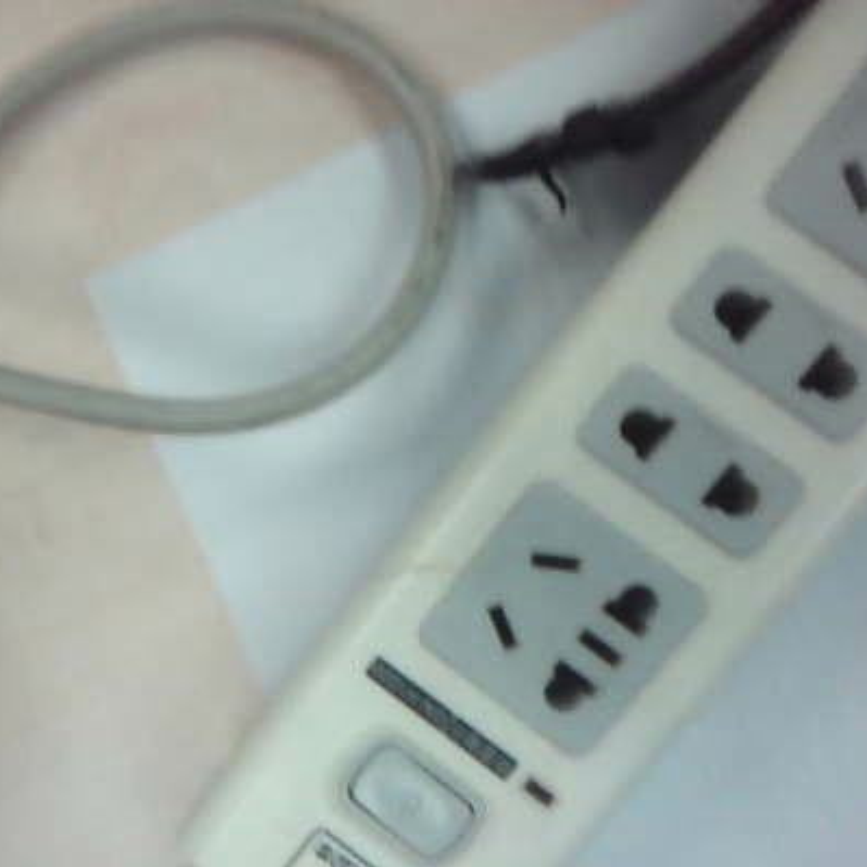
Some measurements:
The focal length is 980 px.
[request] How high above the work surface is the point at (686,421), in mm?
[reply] 36
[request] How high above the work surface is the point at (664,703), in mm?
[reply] 35
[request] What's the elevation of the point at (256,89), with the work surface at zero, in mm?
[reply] 0
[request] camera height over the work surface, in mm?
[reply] 200
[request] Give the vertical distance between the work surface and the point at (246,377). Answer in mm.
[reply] 0
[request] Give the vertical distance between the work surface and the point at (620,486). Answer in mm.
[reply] 36
